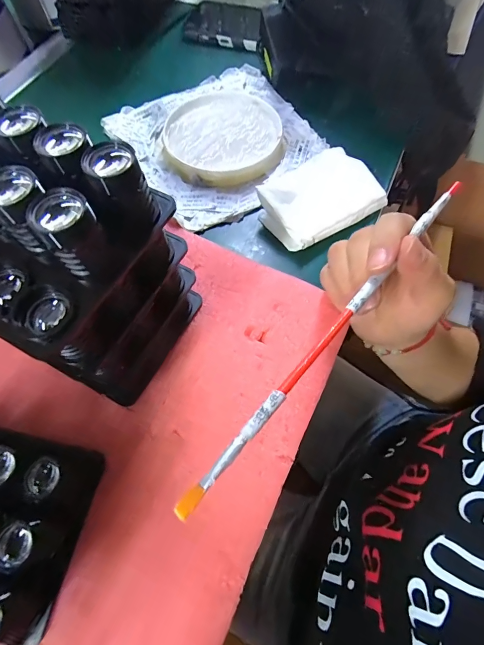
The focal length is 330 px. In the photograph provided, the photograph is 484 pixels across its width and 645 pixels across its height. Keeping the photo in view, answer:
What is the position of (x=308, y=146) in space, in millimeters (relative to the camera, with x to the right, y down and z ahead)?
(68, -180, 338)

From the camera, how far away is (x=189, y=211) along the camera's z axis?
1.018ft

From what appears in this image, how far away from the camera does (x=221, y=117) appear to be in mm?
342

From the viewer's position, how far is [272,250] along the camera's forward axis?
1.032ft

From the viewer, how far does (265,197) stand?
0.28 meters

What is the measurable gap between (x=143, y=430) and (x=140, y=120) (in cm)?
32.8

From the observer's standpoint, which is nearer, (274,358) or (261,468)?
(261,468)

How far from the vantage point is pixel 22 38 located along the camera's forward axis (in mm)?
442

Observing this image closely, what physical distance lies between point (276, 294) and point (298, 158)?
0.17 m

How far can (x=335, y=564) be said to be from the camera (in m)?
0.29

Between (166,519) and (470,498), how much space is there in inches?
8.18

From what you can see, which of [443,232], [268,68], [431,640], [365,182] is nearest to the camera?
[431,640]

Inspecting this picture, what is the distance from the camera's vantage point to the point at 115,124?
35.9cm

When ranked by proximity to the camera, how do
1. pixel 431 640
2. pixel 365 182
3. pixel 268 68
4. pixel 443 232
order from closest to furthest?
pixel 431 640, pixel 365 182, pixel 268 68, pixel 443 232

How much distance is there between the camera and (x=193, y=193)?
31.8cm

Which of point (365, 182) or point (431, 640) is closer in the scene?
point (431, 640)

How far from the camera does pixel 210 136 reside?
33.4 cm

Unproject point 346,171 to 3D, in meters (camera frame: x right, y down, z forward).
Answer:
(0.097, -0.139, 0.304)

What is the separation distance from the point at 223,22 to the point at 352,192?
377 millimetres

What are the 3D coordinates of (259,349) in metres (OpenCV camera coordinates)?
(0.013, 0.020, 0.245)

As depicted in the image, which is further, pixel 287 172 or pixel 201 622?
pixel 287 172

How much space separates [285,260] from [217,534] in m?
0.23

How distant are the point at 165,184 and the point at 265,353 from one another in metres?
0.20
